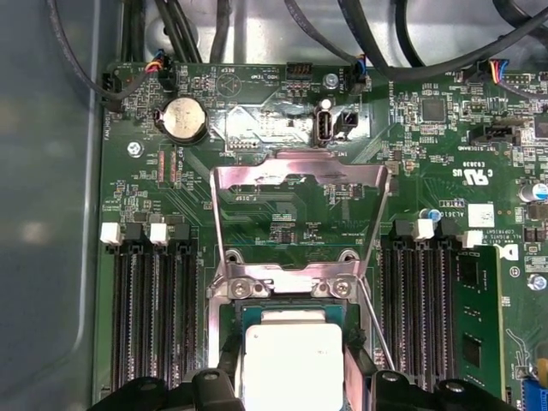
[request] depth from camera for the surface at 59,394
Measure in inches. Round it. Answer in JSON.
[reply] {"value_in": 5}
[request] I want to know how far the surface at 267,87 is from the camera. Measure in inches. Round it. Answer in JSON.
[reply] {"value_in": 7}
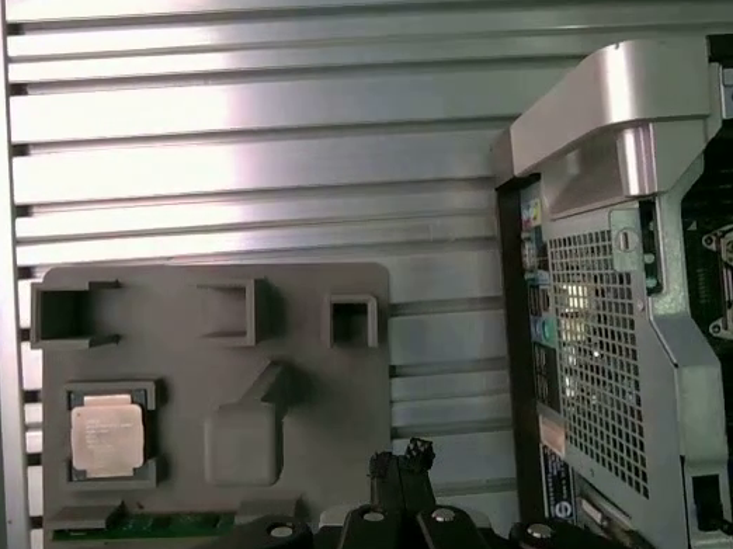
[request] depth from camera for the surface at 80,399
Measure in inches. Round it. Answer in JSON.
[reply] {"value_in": 13}
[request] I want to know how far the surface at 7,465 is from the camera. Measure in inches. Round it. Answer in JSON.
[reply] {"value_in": 14}
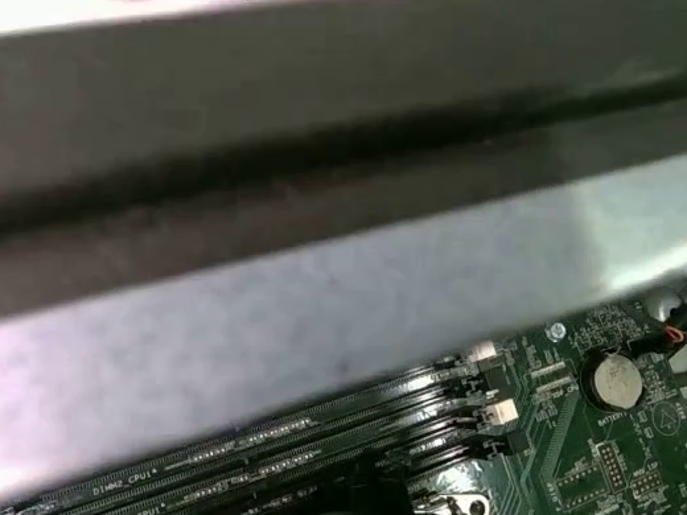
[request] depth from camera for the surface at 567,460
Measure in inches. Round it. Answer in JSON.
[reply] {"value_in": 7}
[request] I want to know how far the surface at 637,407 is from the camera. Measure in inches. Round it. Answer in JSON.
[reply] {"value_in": 8}
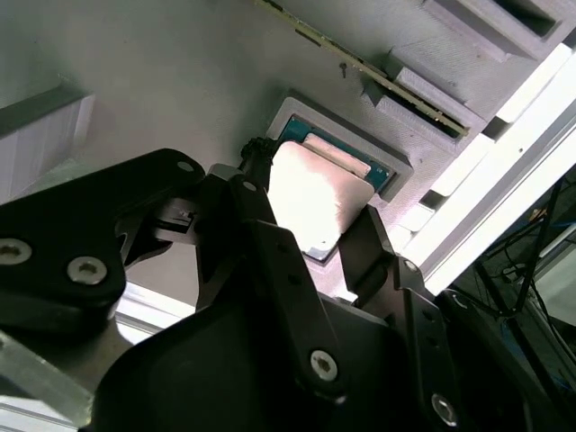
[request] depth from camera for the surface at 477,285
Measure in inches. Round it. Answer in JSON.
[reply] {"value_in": 47}
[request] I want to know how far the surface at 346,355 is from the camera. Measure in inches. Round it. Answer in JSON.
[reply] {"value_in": 3}
